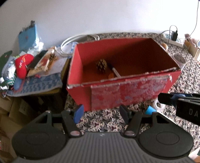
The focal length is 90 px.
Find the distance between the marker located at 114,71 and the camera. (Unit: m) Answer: 0.345
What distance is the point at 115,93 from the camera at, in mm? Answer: 206
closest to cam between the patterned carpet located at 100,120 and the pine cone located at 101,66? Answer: patterned carpet
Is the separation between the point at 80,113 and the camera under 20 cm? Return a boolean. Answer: true
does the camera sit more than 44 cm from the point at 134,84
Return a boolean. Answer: false
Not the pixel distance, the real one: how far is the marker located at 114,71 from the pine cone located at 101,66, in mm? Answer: 55
